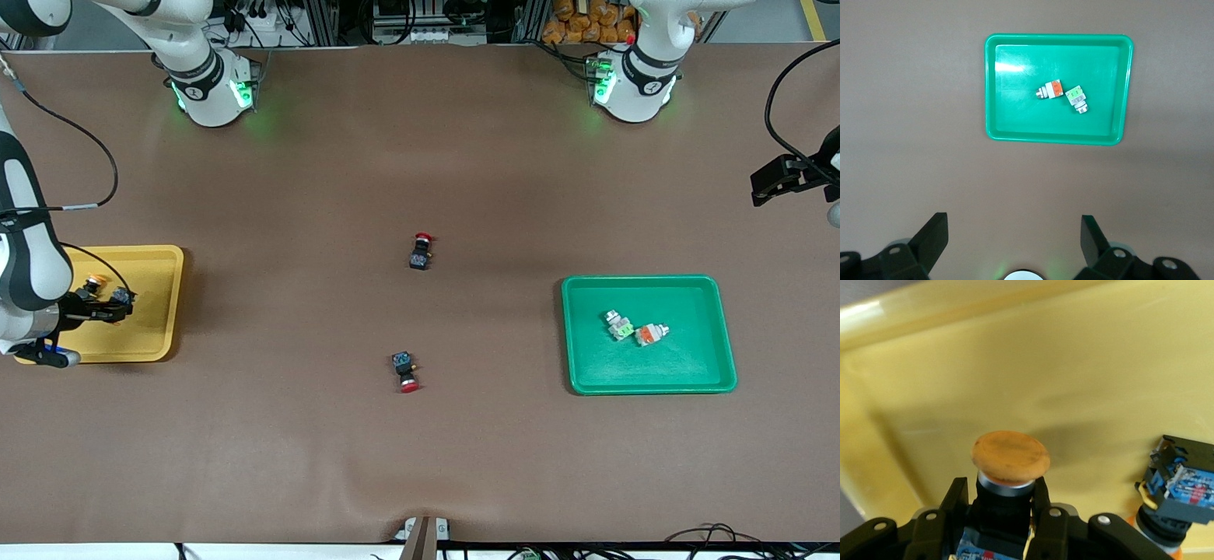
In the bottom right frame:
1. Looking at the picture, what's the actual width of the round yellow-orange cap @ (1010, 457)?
~38 millimetres
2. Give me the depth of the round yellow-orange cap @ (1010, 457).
~131 millimetres
